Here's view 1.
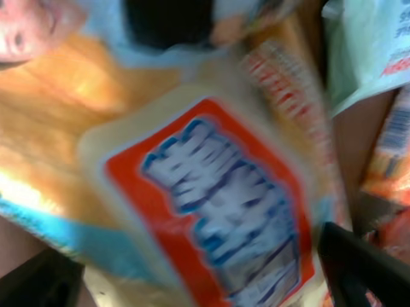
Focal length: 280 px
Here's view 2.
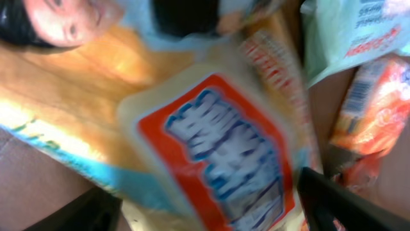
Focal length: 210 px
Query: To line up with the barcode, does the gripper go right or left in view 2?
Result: right
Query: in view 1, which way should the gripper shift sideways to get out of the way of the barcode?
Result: left
